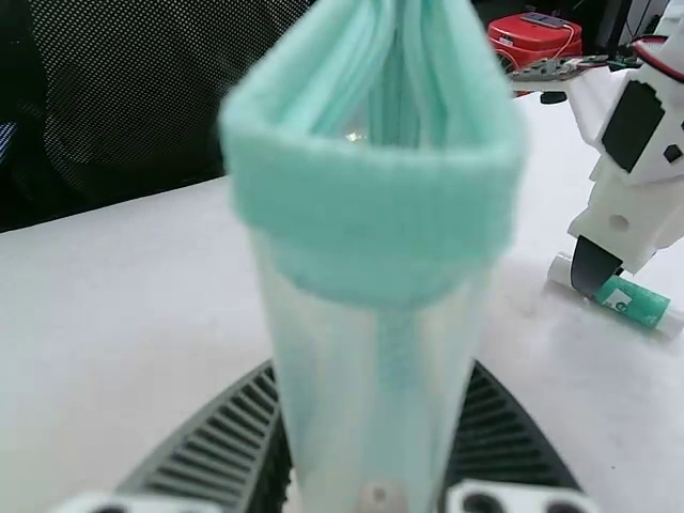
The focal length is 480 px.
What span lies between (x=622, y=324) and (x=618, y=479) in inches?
3.51

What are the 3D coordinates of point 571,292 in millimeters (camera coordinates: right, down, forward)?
(135, 20, 288)

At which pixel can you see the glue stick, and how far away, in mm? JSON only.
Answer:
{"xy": [626, 302], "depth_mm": 274}

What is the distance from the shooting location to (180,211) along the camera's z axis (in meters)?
0.388

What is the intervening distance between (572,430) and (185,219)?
0.979 ft

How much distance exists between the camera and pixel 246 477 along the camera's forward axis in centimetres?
9.8

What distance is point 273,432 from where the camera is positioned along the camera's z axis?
0.113 metres

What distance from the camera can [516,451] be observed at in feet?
0.333

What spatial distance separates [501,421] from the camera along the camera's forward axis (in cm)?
11.0

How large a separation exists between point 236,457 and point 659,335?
0.248 meters

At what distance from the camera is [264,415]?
0.385ft

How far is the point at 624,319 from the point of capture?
271 millimetres

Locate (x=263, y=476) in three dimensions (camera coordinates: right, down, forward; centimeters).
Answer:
(-1.7, 4.6, 10.2)

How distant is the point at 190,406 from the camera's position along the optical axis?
261mm

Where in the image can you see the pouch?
[374, 215]
